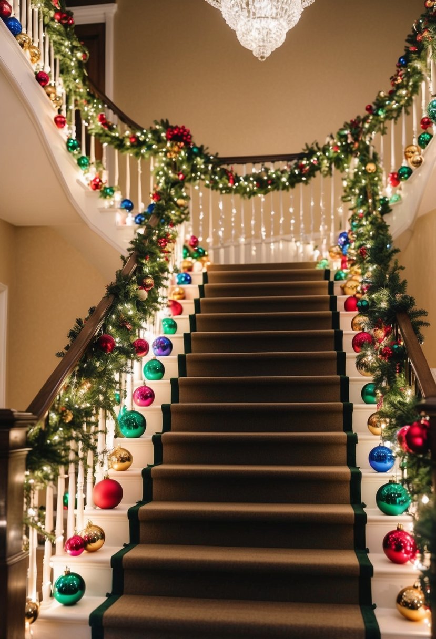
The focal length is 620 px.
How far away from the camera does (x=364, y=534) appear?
3.15 meters

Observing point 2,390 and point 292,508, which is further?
point 2,390

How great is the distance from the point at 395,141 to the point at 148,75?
3.49m

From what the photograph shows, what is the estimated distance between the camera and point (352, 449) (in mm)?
3631

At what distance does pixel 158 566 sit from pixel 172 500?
54cm

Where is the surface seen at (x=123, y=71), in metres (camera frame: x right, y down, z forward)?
(-1.32, -3.45, 8.59)

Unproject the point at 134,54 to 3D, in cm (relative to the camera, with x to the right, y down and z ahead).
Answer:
(-115, -368, 859)

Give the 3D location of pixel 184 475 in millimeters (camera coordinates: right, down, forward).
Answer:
(-189, 887, 3518)

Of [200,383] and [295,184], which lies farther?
[295,184]

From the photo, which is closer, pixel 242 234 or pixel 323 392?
pixel 323 392

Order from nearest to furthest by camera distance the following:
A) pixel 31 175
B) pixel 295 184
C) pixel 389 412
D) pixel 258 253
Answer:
pixel 389 412 < pixel 31 175 < pixel 295 184 < pixel 258 253

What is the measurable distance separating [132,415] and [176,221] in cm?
232

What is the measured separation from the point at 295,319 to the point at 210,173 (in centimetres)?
197

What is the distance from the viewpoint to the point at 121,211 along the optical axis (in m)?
5.84

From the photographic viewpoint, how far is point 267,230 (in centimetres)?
809

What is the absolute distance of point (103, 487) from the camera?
11.0 feet

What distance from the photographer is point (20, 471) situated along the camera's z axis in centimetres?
257

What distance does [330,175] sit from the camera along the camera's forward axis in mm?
6234

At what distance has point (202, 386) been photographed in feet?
14.0

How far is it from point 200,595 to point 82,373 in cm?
126

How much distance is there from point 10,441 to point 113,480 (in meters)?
1.12

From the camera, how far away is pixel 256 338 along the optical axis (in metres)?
4.70

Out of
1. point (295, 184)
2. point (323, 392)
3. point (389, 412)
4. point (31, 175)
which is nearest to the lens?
point (389, 412)
